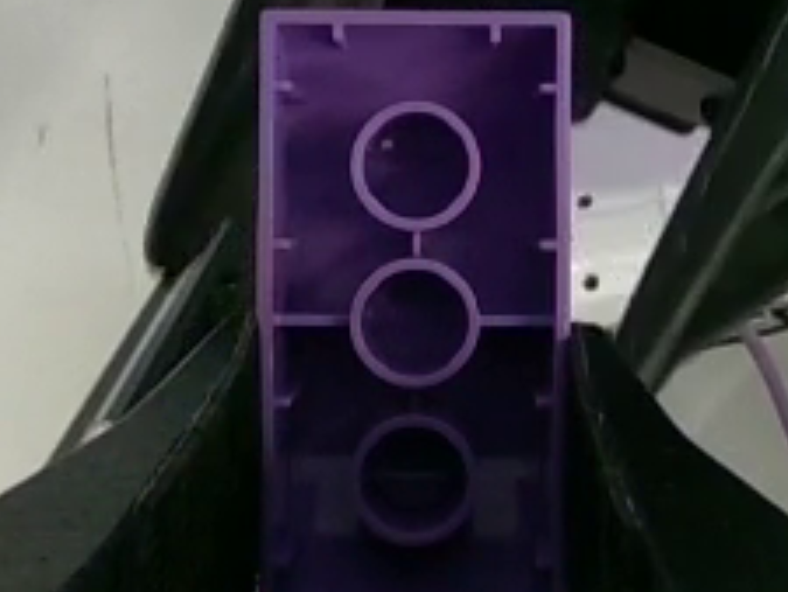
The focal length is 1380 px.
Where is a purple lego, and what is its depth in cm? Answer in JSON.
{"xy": [411, 124], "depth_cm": 13.5}
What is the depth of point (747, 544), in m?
0.087
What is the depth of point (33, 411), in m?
0.537
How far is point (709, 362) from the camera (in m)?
1.120
